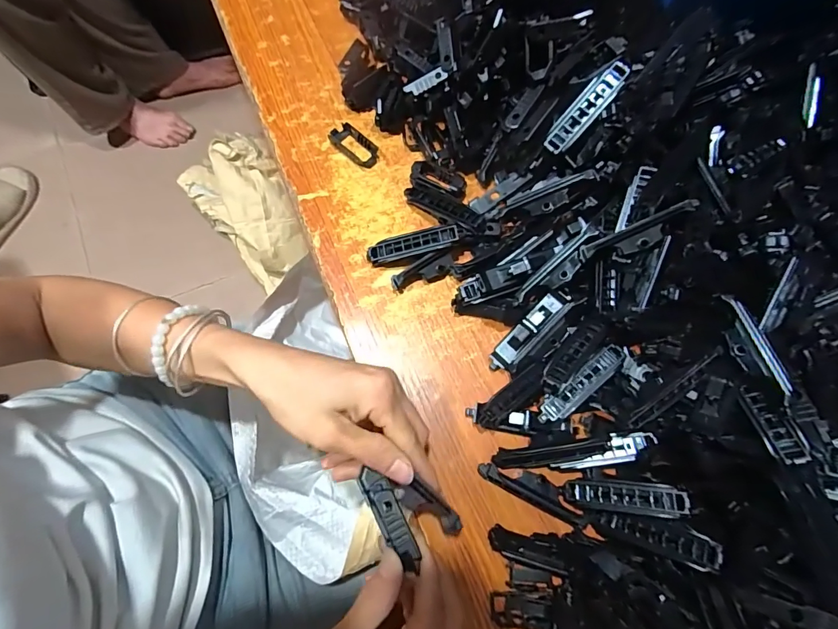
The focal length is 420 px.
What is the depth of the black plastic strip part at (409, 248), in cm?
34.4
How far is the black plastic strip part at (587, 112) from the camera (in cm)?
31.1
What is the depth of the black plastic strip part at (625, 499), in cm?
28.4
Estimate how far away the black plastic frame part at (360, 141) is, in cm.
38.8
